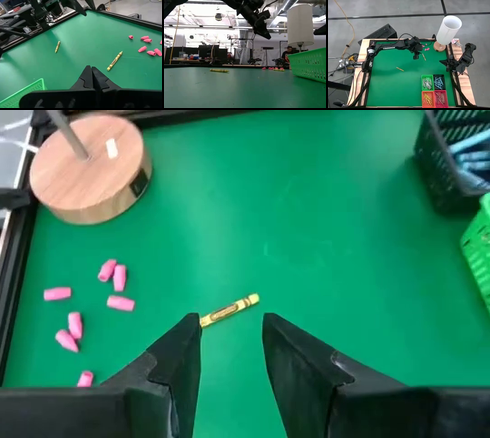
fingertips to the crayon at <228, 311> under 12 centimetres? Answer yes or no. No
